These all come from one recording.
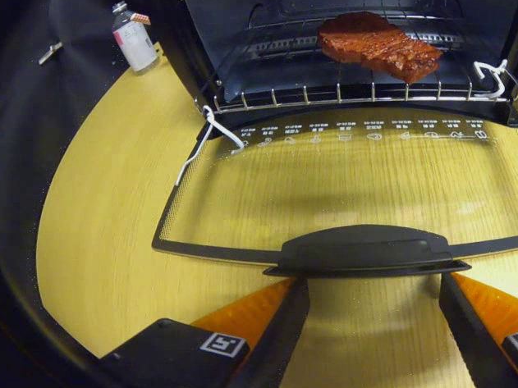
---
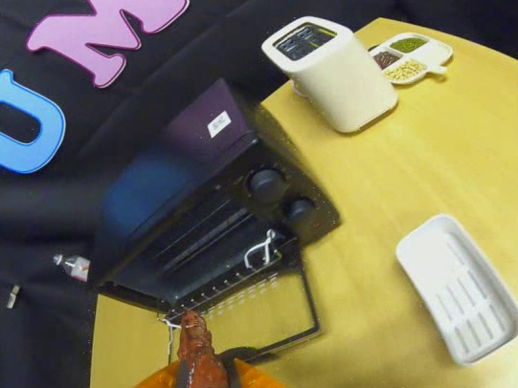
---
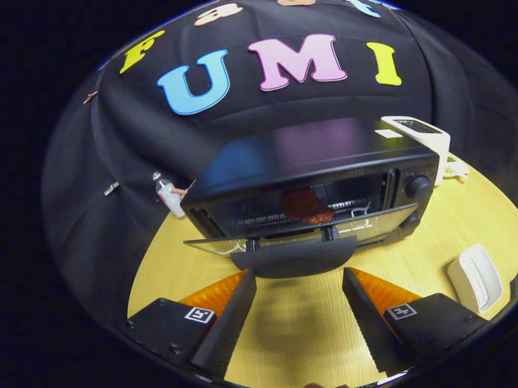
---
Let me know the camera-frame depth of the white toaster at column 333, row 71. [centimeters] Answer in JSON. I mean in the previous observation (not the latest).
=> {"value_cm": 38.7}
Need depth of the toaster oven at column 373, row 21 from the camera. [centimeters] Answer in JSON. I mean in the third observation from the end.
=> {"value_cm": 14.7}
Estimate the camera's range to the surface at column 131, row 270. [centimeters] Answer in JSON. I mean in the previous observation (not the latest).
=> {"value_cm": 44.0}
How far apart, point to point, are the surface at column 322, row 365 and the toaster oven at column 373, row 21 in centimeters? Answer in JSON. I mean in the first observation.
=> {"value_cm": 27.6}
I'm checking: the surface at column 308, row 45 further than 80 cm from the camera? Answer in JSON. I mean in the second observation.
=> {"value": false}
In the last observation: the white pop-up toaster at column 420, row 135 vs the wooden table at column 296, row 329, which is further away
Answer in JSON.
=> {"value": "white pop-up toaster"}
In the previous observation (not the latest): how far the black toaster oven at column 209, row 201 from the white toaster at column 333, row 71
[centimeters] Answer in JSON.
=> {"value_cm": 26.3}
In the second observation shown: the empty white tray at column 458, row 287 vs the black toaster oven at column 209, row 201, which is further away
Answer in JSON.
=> {"value": "black toaster oven"}
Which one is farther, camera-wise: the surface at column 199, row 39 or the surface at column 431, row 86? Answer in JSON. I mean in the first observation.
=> {"value": "surface at column 199, row 39"}
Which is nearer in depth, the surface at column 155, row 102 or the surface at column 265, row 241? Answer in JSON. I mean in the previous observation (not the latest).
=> {"value": "surface at column 265, row 241"}
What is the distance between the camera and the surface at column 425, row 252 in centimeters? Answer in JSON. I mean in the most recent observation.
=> {"value_cm": 18.3}
